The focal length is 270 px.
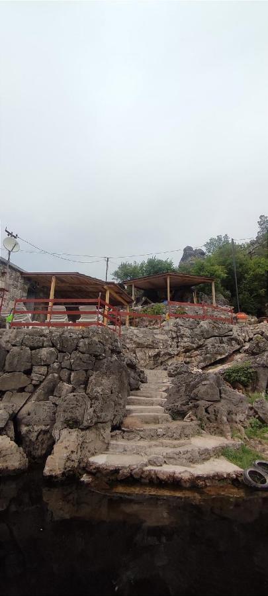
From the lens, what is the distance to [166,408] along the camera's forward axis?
8.27 meters

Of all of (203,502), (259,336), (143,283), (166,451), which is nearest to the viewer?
(203,502)

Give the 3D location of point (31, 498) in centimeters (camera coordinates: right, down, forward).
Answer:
(-191, 374, 507)

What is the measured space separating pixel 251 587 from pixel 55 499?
11.3 ft

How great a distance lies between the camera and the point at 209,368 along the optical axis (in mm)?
13281

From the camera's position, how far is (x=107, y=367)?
300 inches

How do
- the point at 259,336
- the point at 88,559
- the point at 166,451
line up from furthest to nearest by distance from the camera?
1. the point at 259,336
2. the point at 166,451
3. the point at 88,559

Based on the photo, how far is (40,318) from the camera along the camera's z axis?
1479 centimetres

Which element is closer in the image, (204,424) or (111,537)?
(111,537)

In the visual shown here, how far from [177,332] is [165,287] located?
29.0ft

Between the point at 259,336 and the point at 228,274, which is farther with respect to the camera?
the point at 228,274

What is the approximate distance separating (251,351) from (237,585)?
10.6m

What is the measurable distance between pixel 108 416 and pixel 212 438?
9.23 feet

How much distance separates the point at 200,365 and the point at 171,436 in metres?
6.81

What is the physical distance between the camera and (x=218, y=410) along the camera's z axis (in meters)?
7.69

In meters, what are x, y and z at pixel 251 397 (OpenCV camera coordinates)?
(4.10, 3.47, 9.55)

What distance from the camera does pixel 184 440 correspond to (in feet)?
22.7

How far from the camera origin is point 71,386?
7.25 m

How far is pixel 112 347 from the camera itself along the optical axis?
8312 millimetres

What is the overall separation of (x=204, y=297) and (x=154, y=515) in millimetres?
18972

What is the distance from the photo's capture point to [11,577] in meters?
3.19

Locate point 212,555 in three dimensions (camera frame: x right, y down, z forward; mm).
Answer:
(1048, 3460, 3658)

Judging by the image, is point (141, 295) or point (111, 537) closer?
point (111, 537)
